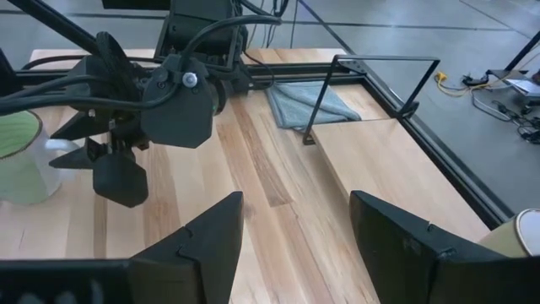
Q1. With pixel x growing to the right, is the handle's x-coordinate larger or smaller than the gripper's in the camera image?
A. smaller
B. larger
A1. A

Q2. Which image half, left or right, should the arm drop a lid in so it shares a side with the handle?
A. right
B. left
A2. B

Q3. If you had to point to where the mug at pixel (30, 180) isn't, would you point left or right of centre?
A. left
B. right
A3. B

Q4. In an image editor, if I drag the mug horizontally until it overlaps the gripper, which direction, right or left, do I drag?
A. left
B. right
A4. B

